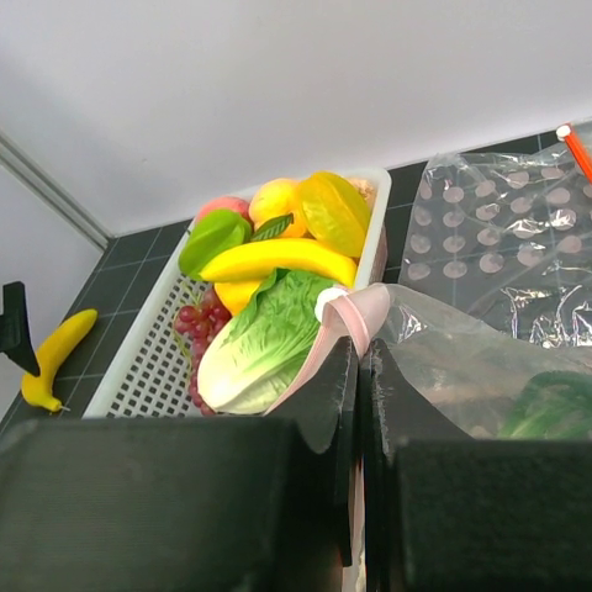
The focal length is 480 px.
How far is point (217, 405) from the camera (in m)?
0.465
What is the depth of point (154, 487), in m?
0.031
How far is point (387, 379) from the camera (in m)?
0.106
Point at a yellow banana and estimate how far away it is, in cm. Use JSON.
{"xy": [56, 348], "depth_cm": 68.2}
